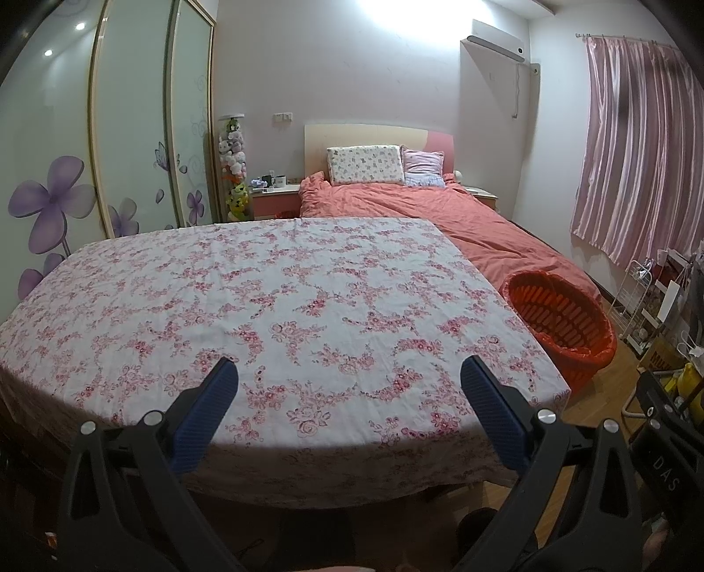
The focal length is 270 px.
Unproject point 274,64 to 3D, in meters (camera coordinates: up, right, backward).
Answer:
(2.049, -0.696, -1.773)

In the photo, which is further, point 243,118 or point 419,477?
point 243,118

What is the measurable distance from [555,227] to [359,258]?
118.05 inches

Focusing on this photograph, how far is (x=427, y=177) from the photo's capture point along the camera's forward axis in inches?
91.31

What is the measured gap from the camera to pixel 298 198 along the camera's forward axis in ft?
7.080

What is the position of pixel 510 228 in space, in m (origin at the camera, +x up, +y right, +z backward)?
(0.392, 1.054, -1.541)

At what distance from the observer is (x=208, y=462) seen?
20.2 cm

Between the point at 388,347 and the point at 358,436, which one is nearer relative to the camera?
the point at 358,436

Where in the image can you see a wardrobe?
(131,123)

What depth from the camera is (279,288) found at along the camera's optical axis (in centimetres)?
41.0

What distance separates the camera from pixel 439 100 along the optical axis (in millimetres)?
2171

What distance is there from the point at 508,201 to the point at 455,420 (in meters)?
3.504

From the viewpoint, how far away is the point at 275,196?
2.140 m

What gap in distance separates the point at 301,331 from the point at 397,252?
11.25 inches

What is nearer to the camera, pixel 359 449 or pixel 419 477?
pixel 359 449

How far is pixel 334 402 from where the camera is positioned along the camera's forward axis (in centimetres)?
24.6

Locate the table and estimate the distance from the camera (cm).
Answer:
(263,299), 38.3 cm

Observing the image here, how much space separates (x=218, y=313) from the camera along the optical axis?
0.349 m

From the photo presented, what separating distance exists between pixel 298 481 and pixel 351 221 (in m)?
0.585
